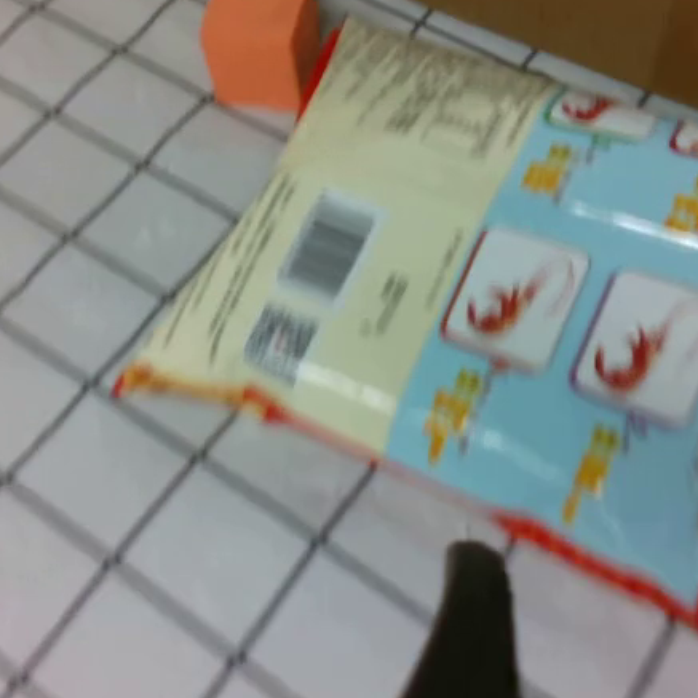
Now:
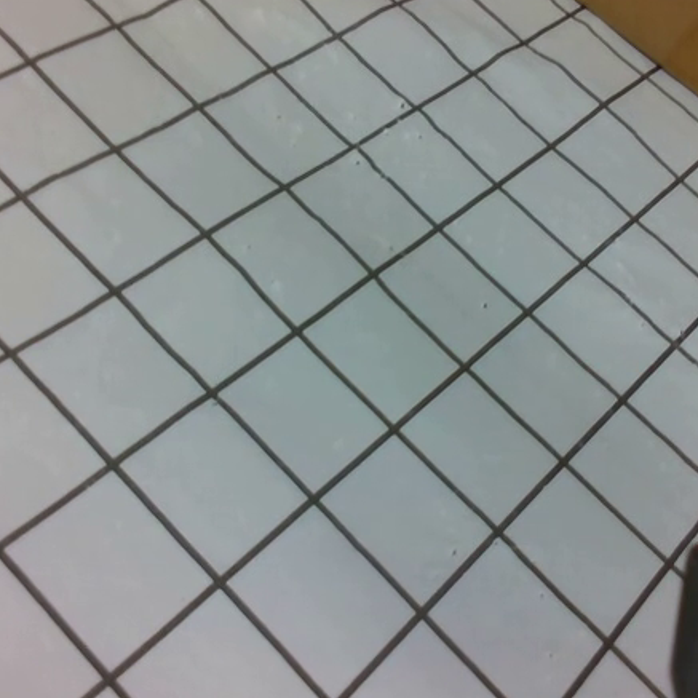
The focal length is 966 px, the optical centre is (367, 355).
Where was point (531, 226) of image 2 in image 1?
hidden
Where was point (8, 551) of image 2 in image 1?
out of view
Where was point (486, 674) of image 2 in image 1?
out of view
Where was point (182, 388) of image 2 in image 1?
out of view
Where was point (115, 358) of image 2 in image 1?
out of view
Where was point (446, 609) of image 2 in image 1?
out of view
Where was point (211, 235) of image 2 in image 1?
[123, 550]
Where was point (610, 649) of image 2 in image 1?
out of view
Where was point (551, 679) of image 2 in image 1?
out of view
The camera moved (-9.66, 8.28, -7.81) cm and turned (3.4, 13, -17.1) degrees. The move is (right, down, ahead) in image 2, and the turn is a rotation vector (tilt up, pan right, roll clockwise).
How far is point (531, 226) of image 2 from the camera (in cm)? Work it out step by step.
In image 1: hidden, so can't triangulate
Estimated depth ~ 38.6 cm
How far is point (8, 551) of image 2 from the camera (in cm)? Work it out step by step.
In image 1: out of view, so can't triangulate
Estimated depth ~ 26.9 cm
